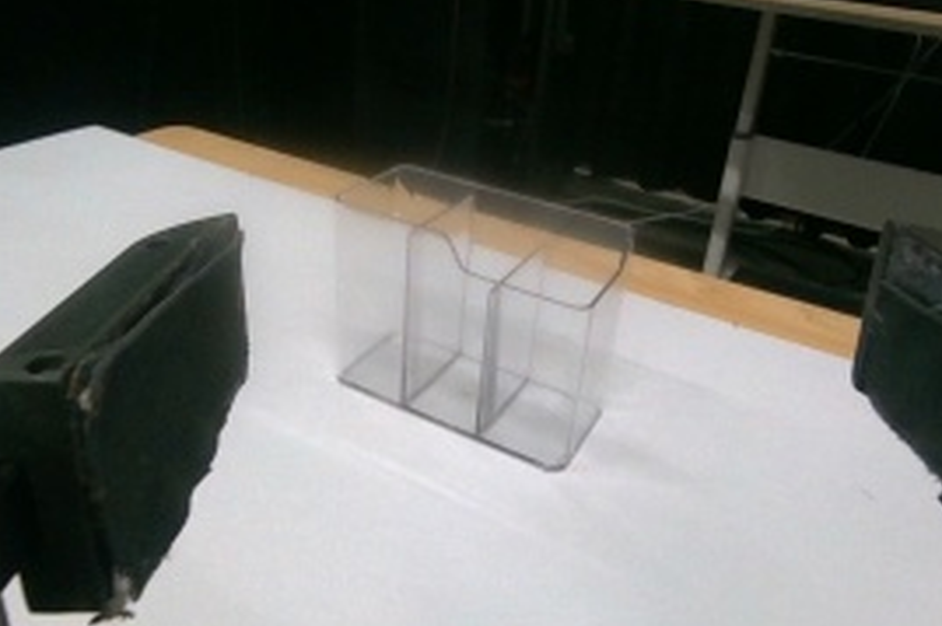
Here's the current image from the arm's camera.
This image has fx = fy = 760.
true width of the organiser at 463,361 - 130 millimetres
